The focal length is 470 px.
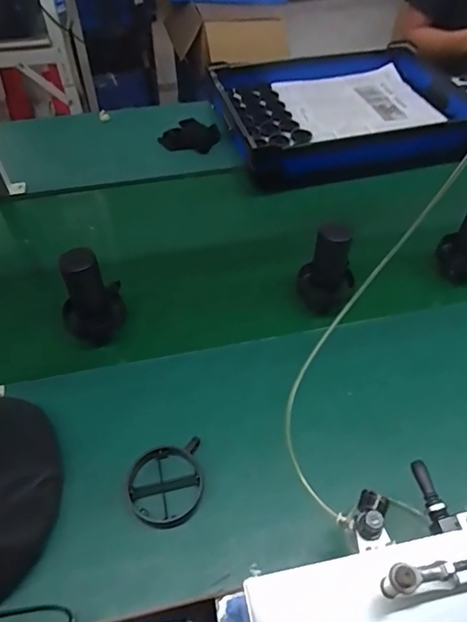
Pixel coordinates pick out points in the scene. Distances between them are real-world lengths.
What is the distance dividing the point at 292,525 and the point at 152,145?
3.325 feet

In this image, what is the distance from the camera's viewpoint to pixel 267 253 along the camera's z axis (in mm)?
899

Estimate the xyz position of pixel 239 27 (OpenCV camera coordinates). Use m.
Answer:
(0.033, -1.479, 2.422)

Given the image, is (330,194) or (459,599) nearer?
(459,599)

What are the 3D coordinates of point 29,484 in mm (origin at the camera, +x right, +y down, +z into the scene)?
(-263, 223, 599)

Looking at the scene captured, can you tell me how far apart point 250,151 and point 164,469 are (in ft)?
2.41

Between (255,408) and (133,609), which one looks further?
(255,408)

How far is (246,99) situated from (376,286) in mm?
697

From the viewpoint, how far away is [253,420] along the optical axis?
2.294 ft

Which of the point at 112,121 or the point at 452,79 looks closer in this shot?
the point at 112,121

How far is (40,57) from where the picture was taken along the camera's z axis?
1.60m

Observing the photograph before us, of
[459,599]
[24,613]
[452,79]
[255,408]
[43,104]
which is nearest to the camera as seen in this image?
[459,599]

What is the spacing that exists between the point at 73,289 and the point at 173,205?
46.1 cm

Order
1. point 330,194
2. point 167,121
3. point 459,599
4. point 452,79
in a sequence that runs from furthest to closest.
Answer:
1. point 452,79
2. point 167,121
3. point 330,194
4. point 459,599

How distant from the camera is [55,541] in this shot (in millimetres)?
592

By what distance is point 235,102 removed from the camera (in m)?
1.27

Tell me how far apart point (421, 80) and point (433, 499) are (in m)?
1.34

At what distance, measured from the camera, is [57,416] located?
695 millimetres

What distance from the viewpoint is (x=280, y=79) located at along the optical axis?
1.38m

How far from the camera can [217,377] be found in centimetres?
73.4

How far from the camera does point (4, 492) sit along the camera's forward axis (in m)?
0.57

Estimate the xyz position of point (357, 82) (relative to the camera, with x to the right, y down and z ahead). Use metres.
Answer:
(0.369, -0.676, 1.378)

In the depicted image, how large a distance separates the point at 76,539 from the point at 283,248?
59.0cm
